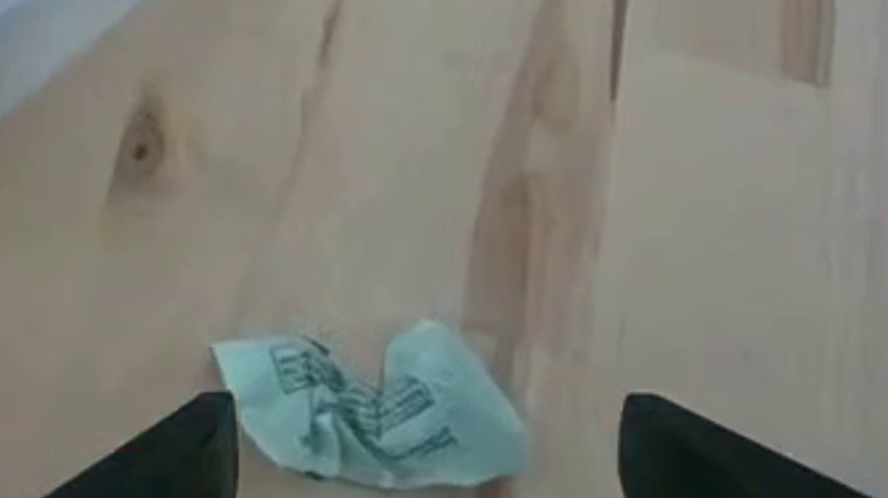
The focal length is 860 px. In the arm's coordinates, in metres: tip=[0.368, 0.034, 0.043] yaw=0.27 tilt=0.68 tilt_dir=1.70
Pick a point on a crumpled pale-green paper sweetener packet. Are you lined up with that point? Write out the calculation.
Crumpled pale-green paper sweetener packet: at (367, 409)
Going straight down, the gripper lands at: (390, 467)
Offset right in the picture: about -0.003 m
Offset up in the picture: about 0.010 m
Picture right, in the arm's axes = (cos(yaw), sin(yaw)) = (cos(0.27), sin(0.27)) = (0.964, 0.267)
Picture up, in the arm's axes = (-sin(yaw), cos(yaw)) = (-0.267, 0.964)
Move = offset right * picture right + offset up * picture up = -0.003 * (0.964, 0.267) + 0.010 * (-0.267, 0.964) = (-0.006, 0.009) m
Goal = tip + move = (0.368, 0.034) + (-0.006, 0.009) = (0.362, 0.043) m
Distance to move = sqrt((-0.006)^2 + 0.009^2) = 0.011 m
Lined up (within 0.02 m)? 0.011 < 0.02, so yes
